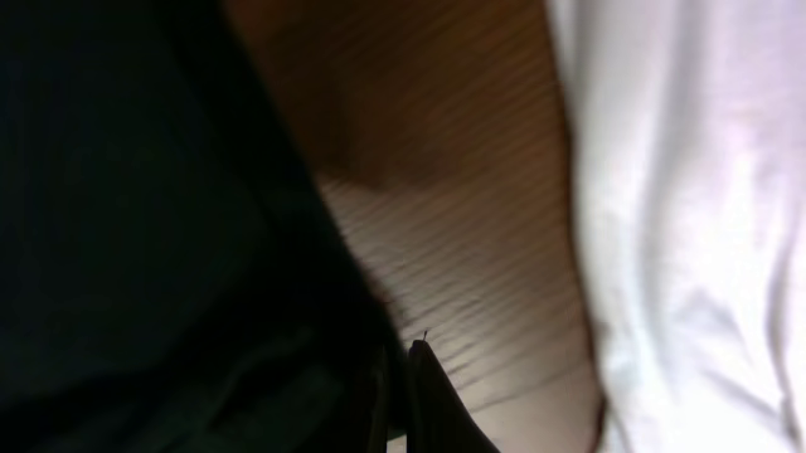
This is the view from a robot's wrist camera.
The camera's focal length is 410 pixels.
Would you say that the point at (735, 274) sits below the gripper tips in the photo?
no

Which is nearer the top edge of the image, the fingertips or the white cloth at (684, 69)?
the white cloth at (684, 69)

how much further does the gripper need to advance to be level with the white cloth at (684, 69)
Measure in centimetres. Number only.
6.4

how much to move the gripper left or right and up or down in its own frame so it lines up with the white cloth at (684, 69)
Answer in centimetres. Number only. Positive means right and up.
(8.9, 6.3)

